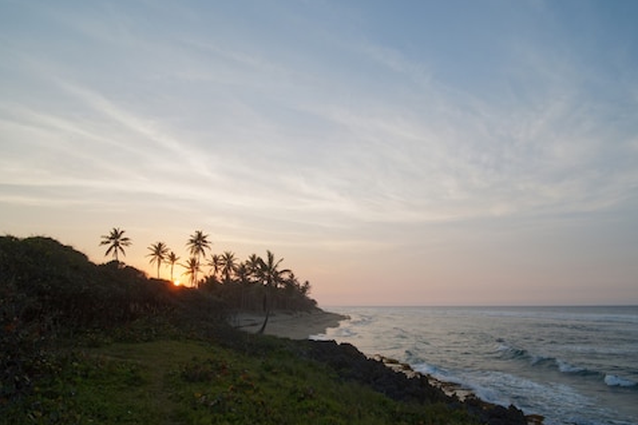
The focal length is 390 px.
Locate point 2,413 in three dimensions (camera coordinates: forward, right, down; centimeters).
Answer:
(802, -648, 415)

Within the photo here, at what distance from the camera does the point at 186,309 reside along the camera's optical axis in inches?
1194

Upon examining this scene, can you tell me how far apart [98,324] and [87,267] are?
7234 millimetres

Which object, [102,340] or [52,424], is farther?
[102,340]

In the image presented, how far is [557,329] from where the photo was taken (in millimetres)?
69356

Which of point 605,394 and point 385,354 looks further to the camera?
point 385,354

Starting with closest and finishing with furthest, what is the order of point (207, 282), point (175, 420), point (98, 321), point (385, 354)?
1. point (175, 420)
2. point (98, 321)
3. point (385, 354)
4. point (207, 282)

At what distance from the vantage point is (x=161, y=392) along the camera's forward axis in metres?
12.3

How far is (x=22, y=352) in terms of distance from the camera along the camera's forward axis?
1060 centimetres

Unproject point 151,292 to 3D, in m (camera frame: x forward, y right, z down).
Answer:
(28.58, -12.19, 5.91)

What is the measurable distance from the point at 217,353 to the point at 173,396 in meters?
8.53

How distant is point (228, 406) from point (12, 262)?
1489cm

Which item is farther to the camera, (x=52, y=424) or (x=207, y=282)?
(x=207, y=282)

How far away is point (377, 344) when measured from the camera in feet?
166

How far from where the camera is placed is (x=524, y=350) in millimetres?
41615

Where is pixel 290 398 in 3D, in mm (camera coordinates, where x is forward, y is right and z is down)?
(13390, -962, 6560)

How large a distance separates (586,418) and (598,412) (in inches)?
76.5

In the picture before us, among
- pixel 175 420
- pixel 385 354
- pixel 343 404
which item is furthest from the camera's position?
pixel 385 354

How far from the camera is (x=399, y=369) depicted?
3138 centimetres

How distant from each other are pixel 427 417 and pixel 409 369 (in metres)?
19.0

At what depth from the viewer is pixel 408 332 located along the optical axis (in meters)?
68.2

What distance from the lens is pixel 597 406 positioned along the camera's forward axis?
2155cm

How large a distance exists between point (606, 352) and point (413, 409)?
125ft
